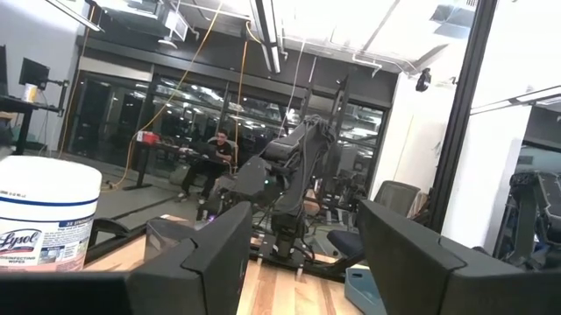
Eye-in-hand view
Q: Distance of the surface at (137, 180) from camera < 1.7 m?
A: no
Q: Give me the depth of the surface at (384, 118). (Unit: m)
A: It's roughly 4.167 m from the lens.
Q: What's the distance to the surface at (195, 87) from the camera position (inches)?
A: The surface at (195, 87) sits about 166.0 in away.
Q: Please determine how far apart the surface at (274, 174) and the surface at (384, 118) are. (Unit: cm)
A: Estimated: 394.0 cm.
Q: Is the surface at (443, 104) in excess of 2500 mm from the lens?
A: yes
